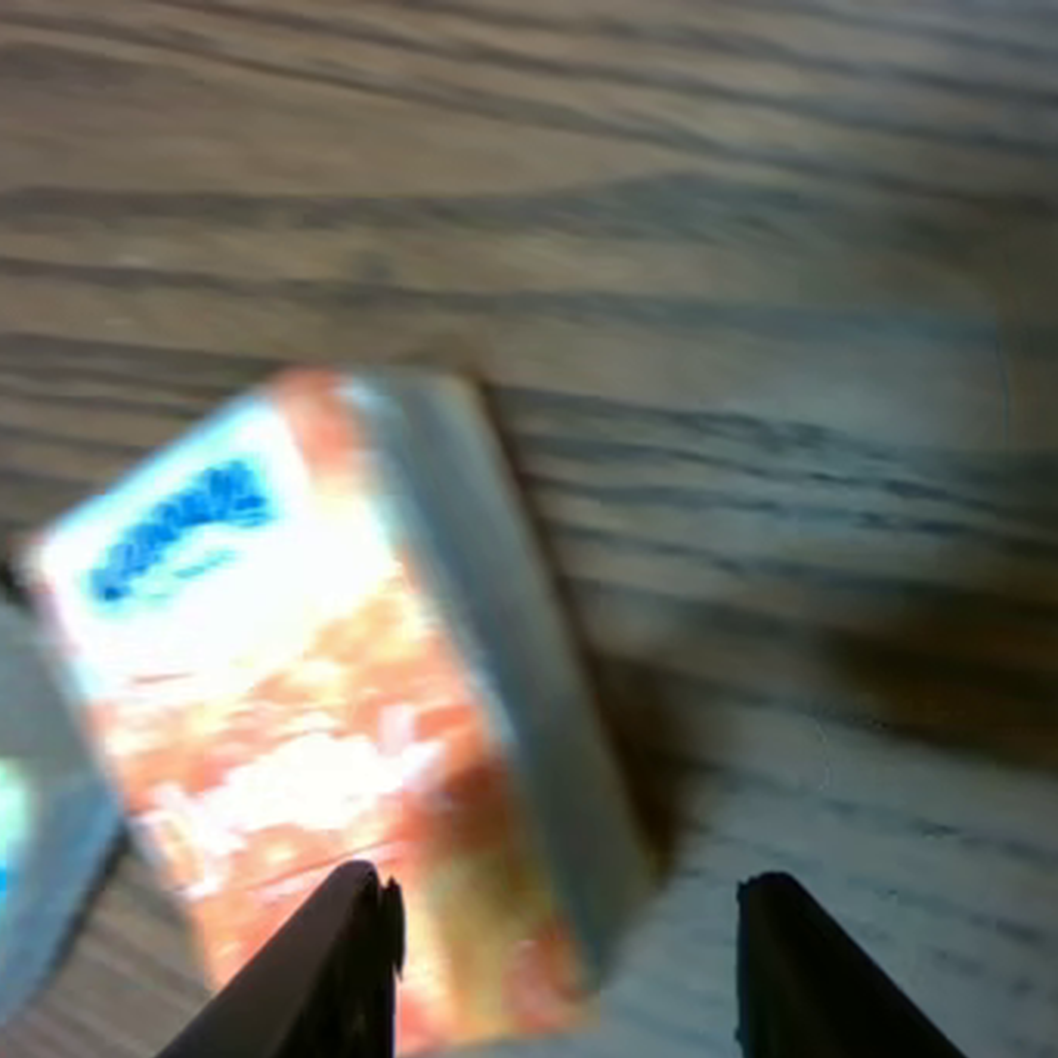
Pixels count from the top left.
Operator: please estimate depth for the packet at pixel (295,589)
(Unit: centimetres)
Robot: 10.3 cm
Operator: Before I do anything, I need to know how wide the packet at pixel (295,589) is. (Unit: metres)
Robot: 0.055 m
